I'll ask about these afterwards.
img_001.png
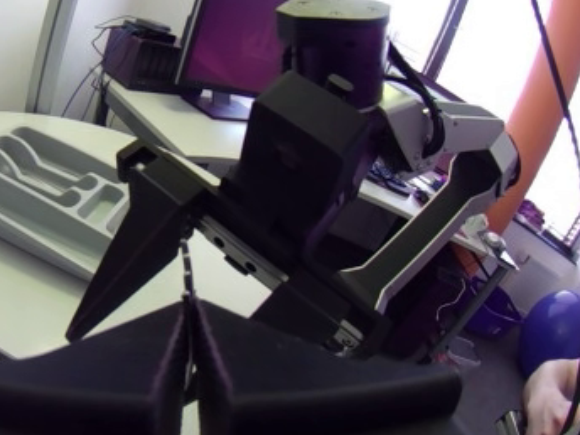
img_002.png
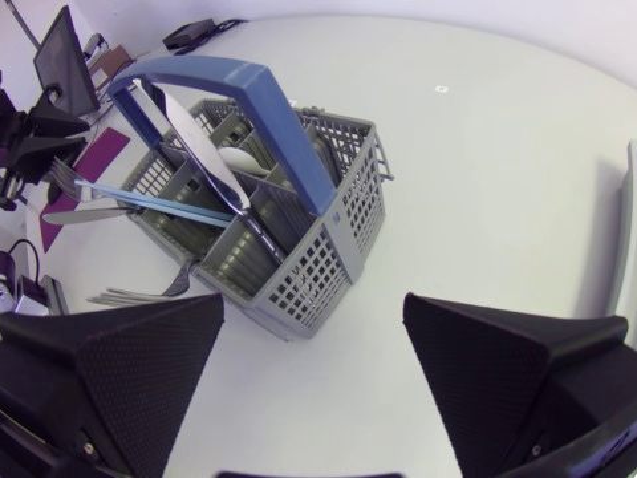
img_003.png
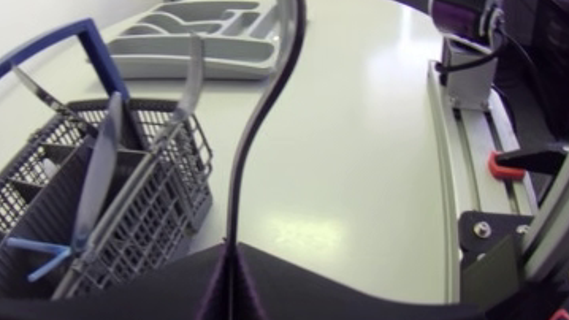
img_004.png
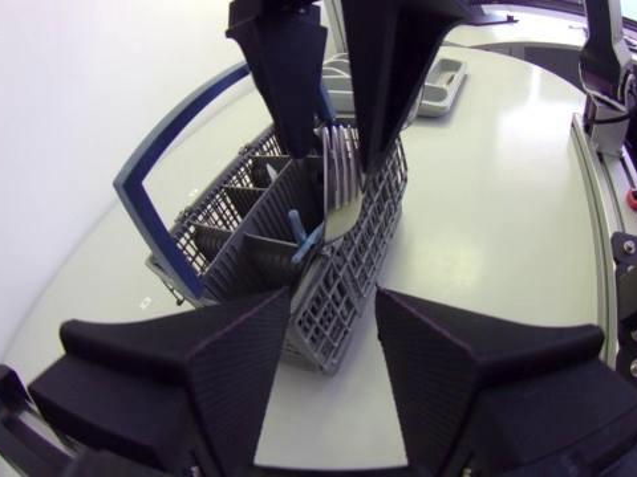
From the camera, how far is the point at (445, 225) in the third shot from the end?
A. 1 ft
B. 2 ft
A
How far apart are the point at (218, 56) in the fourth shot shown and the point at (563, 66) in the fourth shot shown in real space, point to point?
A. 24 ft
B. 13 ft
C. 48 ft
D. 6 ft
D
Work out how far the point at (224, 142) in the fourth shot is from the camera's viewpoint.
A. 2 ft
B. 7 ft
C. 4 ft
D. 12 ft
A
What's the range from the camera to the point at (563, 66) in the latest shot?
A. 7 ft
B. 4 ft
B
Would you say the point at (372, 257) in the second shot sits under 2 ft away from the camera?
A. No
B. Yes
B
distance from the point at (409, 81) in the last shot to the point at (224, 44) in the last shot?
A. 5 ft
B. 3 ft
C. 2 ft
B
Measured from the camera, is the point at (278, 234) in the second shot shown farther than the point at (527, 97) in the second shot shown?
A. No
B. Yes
A
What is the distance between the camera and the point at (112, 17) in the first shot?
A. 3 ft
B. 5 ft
B
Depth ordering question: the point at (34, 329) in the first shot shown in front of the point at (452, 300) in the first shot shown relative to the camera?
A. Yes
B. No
A
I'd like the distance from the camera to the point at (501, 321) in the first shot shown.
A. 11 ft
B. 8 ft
B
